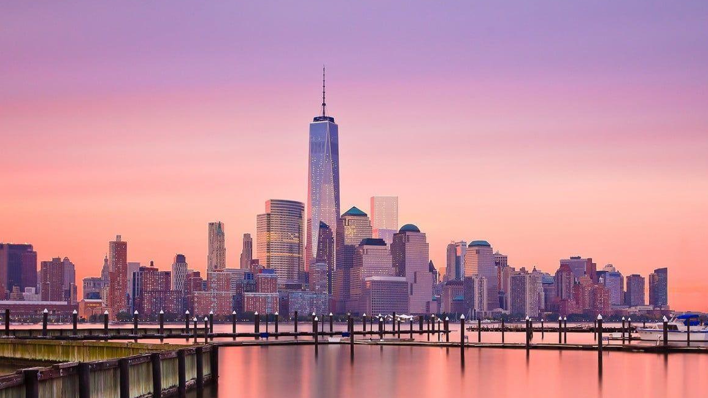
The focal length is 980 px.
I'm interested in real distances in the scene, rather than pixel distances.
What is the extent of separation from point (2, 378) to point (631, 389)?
937 inches

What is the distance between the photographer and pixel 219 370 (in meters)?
46.6

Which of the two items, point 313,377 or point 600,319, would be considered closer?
point 313,377

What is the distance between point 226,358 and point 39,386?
1530 inches

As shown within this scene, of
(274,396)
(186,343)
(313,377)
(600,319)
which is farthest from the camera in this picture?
(186,343)

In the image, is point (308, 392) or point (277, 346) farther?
point (277, 346)

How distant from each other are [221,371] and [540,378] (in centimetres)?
1489

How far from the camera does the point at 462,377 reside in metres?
41.1

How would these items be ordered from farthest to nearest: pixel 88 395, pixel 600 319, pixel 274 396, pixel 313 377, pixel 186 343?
pixel 186 343
pixel 600 319
pixel 313 377
pixel 274 396
pixel 88 395

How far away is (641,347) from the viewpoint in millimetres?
62076

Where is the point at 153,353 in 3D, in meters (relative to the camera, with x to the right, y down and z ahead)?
(-5.97, 4.60, 28.99)

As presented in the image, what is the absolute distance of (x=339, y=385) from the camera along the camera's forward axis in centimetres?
3766

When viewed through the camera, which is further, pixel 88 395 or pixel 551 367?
pixel 551 367

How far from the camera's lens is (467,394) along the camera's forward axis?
108 ft

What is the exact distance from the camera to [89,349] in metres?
35.8

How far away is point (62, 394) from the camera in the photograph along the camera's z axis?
2143 centimetres

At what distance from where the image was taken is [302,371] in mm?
45874

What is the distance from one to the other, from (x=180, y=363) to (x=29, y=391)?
12844 millimetres

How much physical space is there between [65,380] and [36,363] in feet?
63.2

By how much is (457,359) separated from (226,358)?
13.9 m

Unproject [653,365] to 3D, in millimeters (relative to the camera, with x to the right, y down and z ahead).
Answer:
(15107, 8403, 48829)

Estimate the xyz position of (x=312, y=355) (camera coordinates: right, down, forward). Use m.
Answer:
(-2.56, 9.73, 60.23)

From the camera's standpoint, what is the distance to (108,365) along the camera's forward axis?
2501 centimetres
